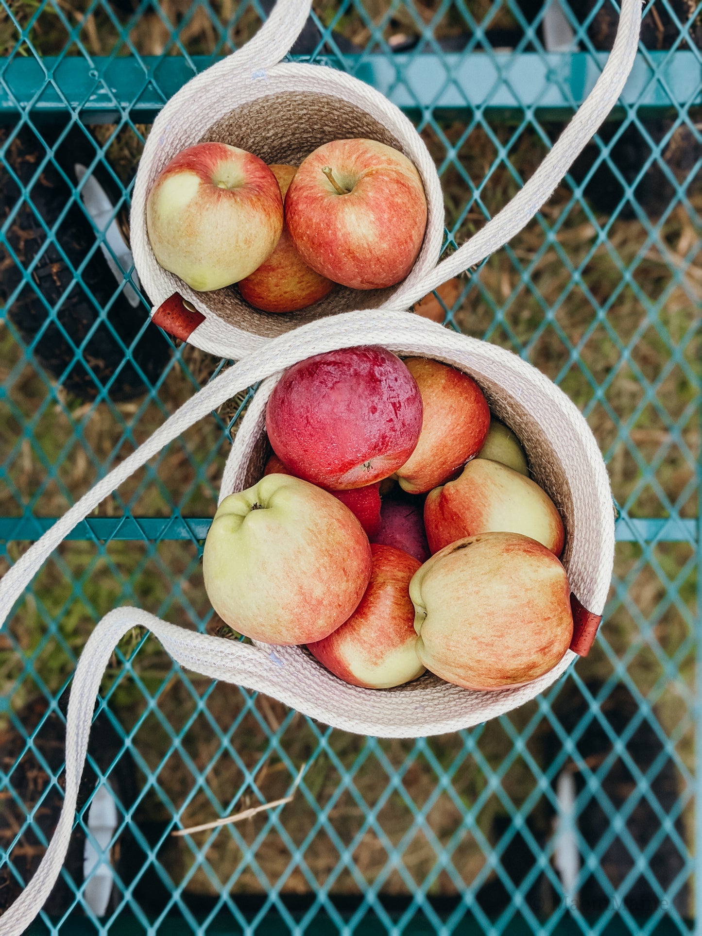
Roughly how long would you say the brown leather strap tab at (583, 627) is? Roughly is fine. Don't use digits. Thirty-one millimetres.
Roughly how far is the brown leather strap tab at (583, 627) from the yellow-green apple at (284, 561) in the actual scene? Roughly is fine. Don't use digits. One hundred forty-eight millimetres.
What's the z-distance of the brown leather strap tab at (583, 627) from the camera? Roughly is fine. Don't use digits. Four hundred ninety-three millimetres.
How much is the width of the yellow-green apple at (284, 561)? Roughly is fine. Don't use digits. Eighty-one millimetres.
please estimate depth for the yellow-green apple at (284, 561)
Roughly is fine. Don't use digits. Four hundred seventy-five millimetres.
